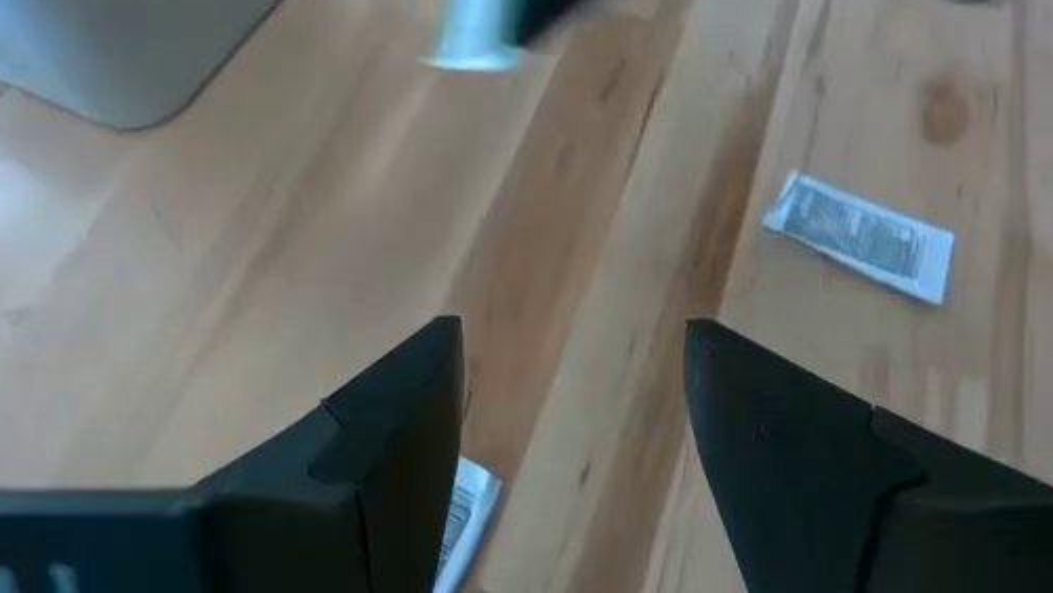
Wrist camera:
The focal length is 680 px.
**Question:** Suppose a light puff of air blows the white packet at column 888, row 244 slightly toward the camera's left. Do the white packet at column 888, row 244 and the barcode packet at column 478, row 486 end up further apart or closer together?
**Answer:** closer together

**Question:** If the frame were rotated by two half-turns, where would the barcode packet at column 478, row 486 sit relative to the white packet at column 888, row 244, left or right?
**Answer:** left

